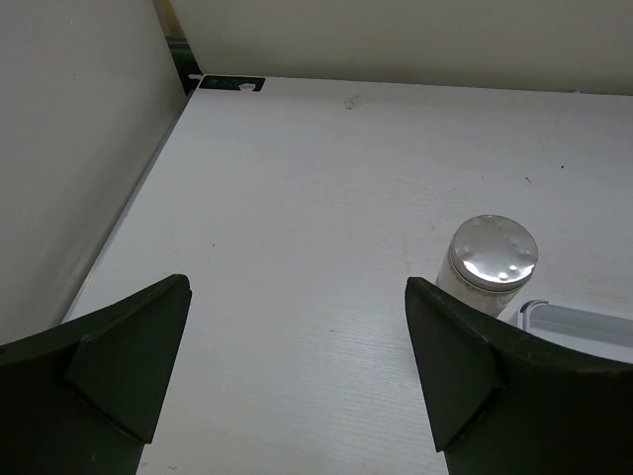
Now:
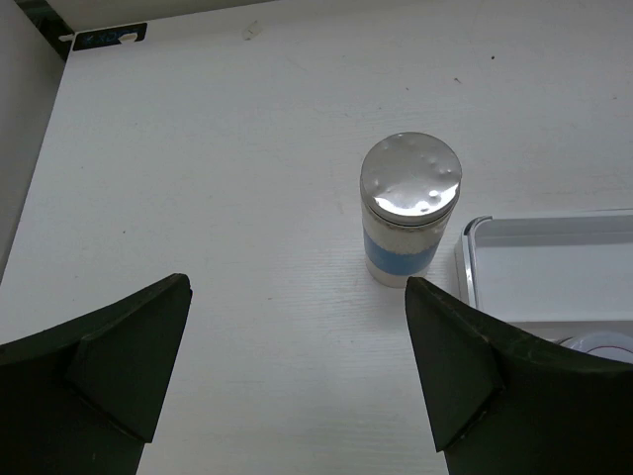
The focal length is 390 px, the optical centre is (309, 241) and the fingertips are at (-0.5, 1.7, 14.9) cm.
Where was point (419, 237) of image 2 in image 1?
[490, 302]
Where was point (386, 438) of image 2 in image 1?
out of view
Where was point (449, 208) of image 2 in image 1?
[522, 283]
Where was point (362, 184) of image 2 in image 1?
[453, 248]
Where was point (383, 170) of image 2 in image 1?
[473, 241]
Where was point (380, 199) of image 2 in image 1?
[468, 263]
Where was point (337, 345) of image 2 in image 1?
[386, 386]
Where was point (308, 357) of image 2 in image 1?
[357, 391]
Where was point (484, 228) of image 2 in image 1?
[538, 310]
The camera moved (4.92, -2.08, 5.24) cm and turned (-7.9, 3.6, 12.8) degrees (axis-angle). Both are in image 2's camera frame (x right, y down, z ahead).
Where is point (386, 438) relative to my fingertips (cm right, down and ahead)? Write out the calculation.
Same point in image 1: out of view, so can't triangulate
Depth ~ 30.6 cm
Right of the camera ~ 6.1 cm
Down from the camera ~ 15.7 cm
Offset = (right, down, depth) - fingertips = (6.1, 15.7, 30.6) - (-0.5, 1.7, 14.9) = (6.6, 14.0, 15.7) cm
Between the fingers? no
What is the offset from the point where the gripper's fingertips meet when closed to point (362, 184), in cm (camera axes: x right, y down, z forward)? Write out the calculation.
Same point in image 1: (453, 248)
Lens distortion: small
Corrected for the turn = (453, 248) rotated by (7.9, -3.6, -12.8) degrees = (420, 166)
Disparity in x = 420 - 362 = 58 px
Pixels from centre = 420 - 309 = 111 px
Depth = (focal length * move right - pixels from centre * move ahead) / disparity = (390 * 4.92 - 111 * 5.24) / 58 = (1918.8 - 581.64) / 58 = 1337.16 / 58 = 23.1 cm
Right of the camera = (x - centre x) * depth / focal length = (362 - 309) * 23.1 / 390 = 3.1 cm
Down from the camera = (y - centre y) * depth / focal length = (184 - 241) * 23.1 / 390 = -3.4 cm
Offset = (right, down, depth) - fingertips = (3.1, -3.4, 23.1) - (-0.5, 1.7, 14.9) = (3.6, -5.1, 8.2) cm
Between the fingers? no
